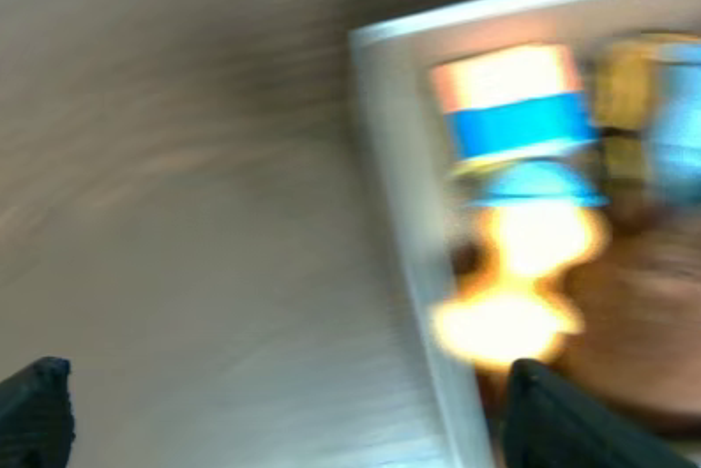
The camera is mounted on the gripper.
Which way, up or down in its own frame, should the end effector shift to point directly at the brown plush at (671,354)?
Move the gripper down.
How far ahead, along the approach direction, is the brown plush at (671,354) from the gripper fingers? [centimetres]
Around 9.0 centimetres forward.
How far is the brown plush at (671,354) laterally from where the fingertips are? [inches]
Looks like 5.7 inches right.
